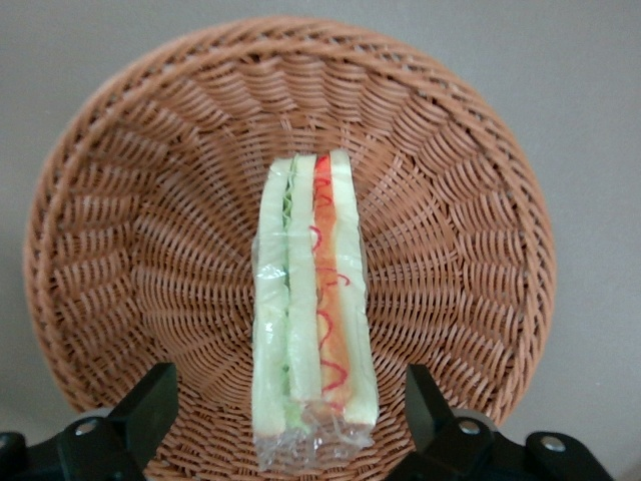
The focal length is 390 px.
Is the basket near (x=120, y=230) located at the right of the gripper, in this picture?
=> No.
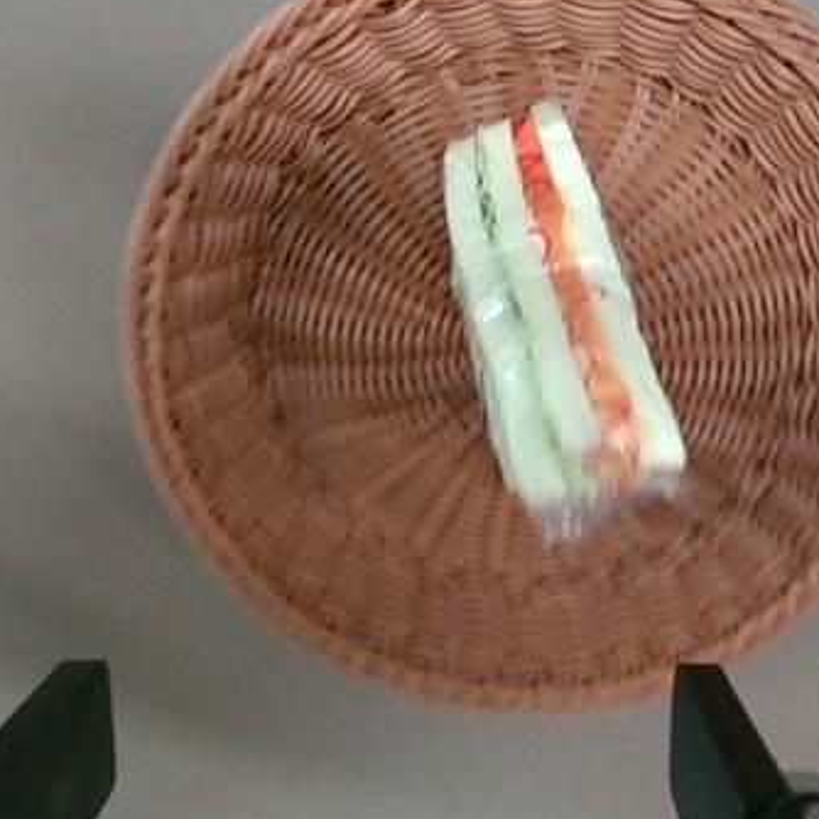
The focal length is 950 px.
Is the sandwich near (x=560, y=317) located at the right of the gripper, in this picture?
=> Yes.
